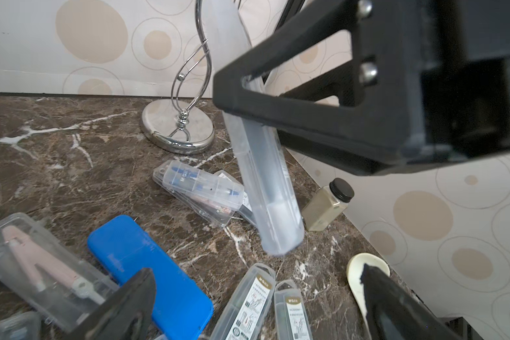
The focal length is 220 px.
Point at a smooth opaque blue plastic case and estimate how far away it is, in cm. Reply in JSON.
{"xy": [122, 246], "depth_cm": 24.7}
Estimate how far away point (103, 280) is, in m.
0.226
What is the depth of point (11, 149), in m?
0.283
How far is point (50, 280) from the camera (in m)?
0.207
